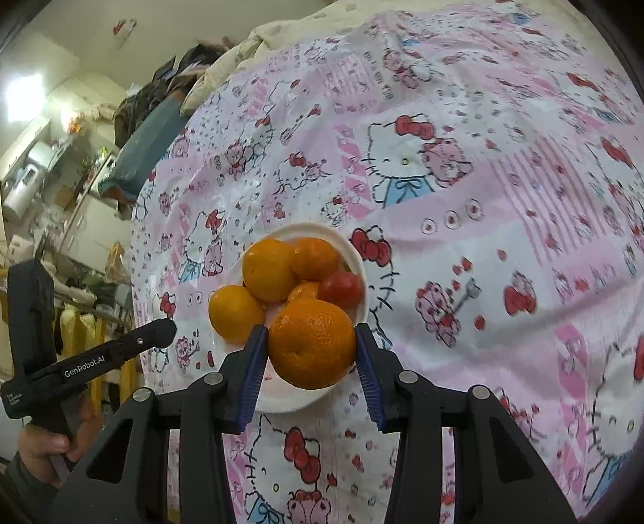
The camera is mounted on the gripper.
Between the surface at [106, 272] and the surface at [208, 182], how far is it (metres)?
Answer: 1.954
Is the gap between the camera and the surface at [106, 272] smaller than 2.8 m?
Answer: Yes
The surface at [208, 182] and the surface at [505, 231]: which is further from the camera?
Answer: surface at [208, 182]
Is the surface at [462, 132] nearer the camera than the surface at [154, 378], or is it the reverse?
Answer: surface at [462, 132]
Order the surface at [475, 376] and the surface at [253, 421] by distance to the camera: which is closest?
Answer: surface at [475, 376]
